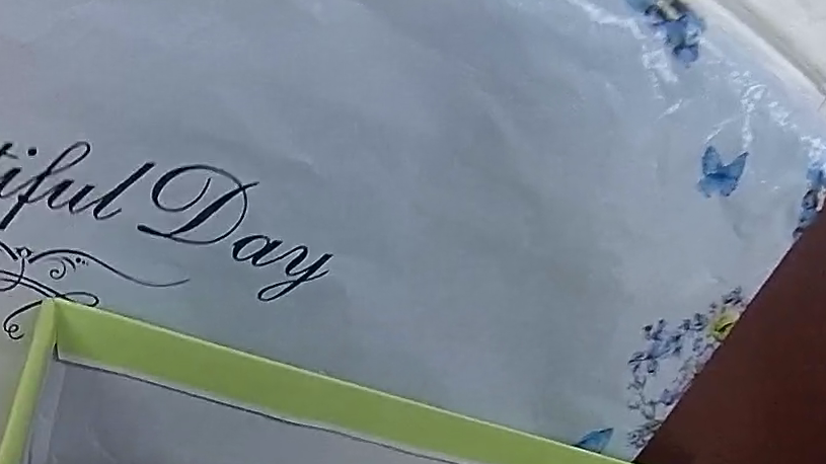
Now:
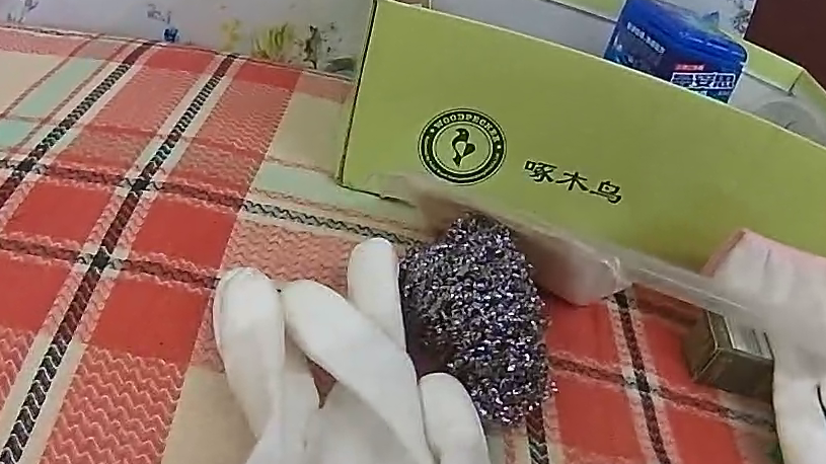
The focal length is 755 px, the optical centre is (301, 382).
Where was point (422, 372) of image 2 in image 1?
out of view
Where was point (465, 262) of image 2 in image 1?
out of view
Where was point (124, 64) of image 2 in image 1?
out of view
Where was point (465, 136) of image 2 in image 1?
out of view
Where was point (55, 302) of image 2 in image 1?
out of view
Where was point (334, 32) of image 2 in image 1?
out of view
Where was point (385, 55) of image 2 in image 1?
out of view
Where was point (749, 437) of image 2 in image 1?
out of view
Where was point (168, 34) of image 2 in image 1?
out of view
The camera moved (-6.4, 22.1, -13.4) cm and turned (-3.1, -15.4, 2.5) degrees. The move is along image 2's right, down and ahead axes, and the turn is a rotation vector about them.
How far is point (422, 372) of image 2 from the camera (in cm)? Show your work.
Same point in image 1: out of view, so can't triangulate
Depth by eye ~ 23.0 cm
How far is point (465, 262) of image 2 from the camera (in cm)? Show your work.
Same point in image 1: out of view, so can't triangulate
Depth by eye ~ 23.2 cm
